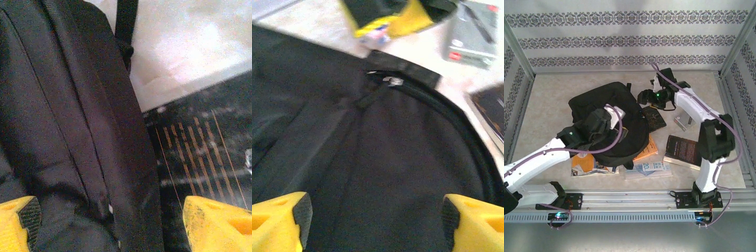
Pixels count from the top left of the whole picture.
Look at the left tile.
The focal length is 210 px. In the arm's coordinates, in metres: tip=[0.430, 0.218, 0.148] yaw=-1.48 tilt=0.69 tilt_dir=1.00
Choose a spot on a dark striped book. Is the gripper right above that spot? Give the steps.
Dark striped book: at (204, 147)
Spot straight below the gripper: (180, 160)
Error right in the picture: about 0.021 m
Error up in the picture: about 0.014 m
Picture right, in the arm's axes = (cos(yaw), sin(yaw)) = (cos(-1.48), sin(-1.48)) = (0.091, -0.996)
Picture up, in the arm's axes = (-sin(yaw), cos(yaw)) = (0.996, 0.091)
Move = error right * picture right + error up * picture up = 0.021 * (0.091, -0.996) + 0.014 * (0.996, 0.091) = (0.016, -0.020) m
New position = tip + move = (0.430, 0.218) + (0.016, -0.020) = (0.446, 0.198) m
Distance to move = sqrt(0.016^2 + (-0.020)^2) = 0.026 m
Lined up (within 0.02 m)? 0.026 >= 0.02, so no
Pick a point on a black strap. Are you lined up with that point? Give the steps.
Black strap: at (126, 21)
Spot straight below the gripper: (180, 160)
Error right in the picture: about -0.062 m
Error up in the picture: about 0.146 m
Picture right, in the arm's axes = (cos(yaw), sin(yaw)) = (cos(-1.48), sin(-1.48)) = (0.091, -0.996)
Picture up, in the arm's axes = (-sin(yaw), cos(yaw)) = (0.996, 0.091)
Move = error right * picture right + error up * picture up = -0.062 * (0.091, -0.996) + 0.146 * (0.996, 0.091) = (0.140, 0.075) m
New position = tip + move = (0.430, 0.218) + (0.140, 0.075) = (0.570, 0.293) m
Distance to move = sqrt(0.140^2 + 0.075^2) = 0.159 m
Lined up (within 0.02 m)? 0.159 >= 0.02, so no
